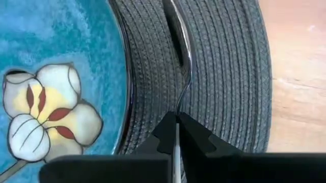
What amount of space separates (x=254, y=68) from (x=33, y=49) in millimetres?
153

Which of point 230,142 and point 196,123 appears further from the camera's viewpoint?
point 230,142

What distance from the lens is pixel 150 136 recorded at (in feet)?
0.23

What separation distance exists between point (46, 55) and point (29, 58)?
14 millimetres

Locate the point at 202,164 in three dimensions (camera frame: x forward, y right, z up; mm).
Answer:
(62, 16, -27)

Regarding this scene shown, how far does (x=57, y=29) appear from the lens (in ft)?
0.38

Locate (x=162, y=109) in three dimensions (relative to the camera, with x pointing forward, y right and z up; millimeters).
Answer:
(112, 1, -12)

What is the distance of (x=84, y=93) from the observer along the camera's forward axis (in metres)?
0.12

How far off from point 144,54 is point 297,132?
0.11 meters

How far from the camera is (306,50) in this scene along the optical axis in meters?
0.10

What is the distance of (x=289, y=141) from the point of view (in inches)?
4.12

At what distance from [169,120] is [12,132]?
11.9cm

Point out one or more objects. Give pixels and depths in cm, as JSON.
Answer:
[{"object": "spoon", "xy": [178, 46], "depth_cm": 10.9}]

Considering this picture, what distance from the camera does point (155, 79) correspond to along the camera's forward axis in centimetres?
11.2

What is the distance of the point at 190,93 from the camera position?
0.11m

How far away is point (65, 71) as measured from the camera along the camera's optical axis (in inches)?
4.63

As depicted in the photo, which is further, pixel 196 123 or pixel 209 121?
pixel 209 121
